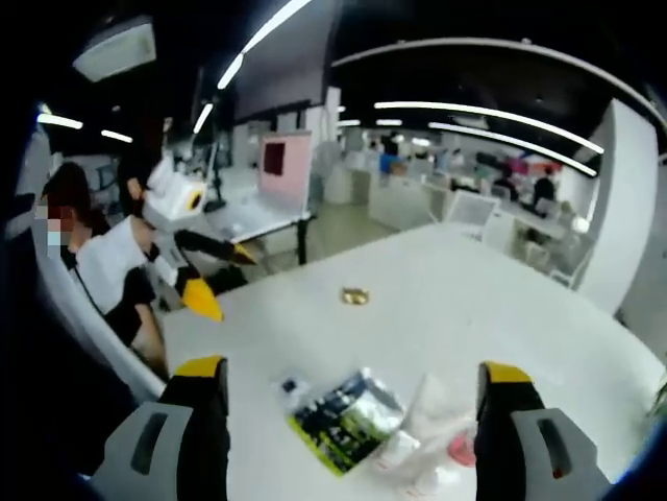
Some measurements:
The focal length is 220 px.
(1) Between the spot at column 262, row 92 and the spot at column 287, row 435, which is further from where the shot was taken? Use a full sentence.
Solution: Of the pair the spot at column 287, row 435 and the spot at column 262, row 92, the one farther out is the spot at column 262, row 92.
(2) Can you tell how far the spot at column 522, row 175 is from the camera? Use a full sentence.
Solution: Along the camera's viewing axis, the spot at column 522, row 175 is 310.3 cm out.
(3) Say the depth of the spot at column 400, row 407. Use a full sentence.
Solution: Seen from the camera, the spot at column 400, row 407 lies at a depth of 28.1 cm.
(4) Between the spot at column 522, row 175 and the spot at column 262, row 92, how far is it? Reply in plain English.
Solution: Straight-line distance, the spot at column 262, row 92 to the spot at column 522, row 175: 467.8 cm.
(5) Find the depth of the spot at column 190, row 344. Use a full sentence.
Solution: The z-distance from the camera to the spot at column 190, row 344 is 34.0 cm.
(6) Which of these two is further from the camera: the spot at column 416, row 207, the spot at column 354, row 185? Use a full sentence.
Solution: Of the spot at column 416, row 207 and the spot at column 354, row 185, the one with the larger depth is the spot at column 354, row 185.
